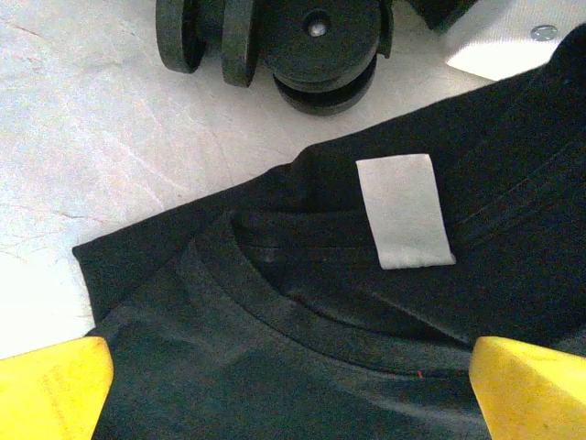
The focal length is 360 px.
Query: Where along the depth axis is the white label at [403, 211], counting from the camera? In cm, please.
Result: approximately 13.7 centimeters
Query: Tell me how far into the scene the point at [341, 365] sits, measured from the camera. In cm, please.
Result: approximately 16.3 centimeters
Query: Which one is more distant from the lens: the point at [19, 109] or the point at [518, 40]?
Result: the point at [19, 109]
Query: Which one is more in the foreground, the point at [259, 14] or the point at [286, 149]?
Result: the point at [259, 14]
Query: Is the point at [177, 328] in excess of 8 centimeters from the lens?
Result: yes
